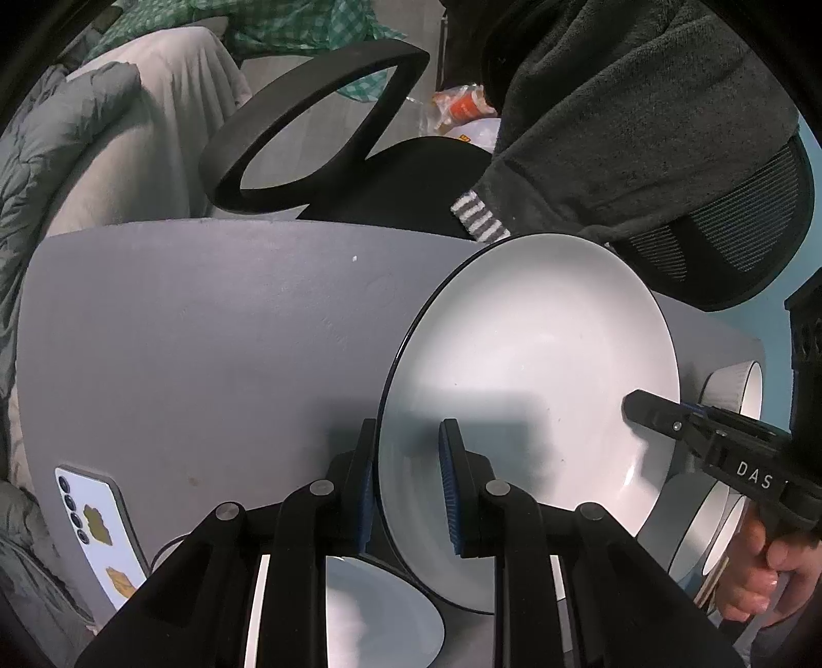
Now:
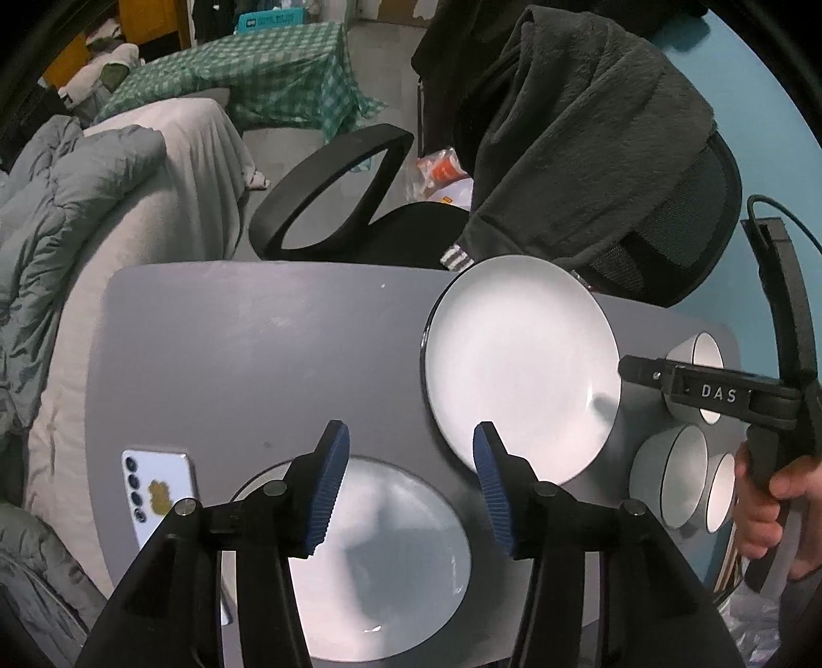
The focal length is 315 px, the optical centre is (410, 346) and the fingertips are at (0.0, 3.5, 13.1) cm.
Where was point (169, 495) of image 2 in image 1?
[103, 522]
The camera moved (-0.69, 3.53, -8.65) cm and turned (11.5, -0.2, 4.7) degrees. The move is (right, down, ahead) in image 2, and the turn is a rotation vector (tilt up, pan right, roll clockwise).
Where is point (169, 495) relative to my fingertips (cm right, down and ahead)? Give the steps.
In image 1: (103, 522)
Lens distortion: too large to triangulate
Depth: about 16.1 cm
Right of the camera: about -17.7 cm
Down from the camera: about 10.9 cm
Offset = (right, down, depth) - fingertips = (-17.7, 10.9, 16.1) - (0.0, 3.5, 13.1) = (-17.7, 7.4, 3.0) cm
Is that point where the fingertips would close? no
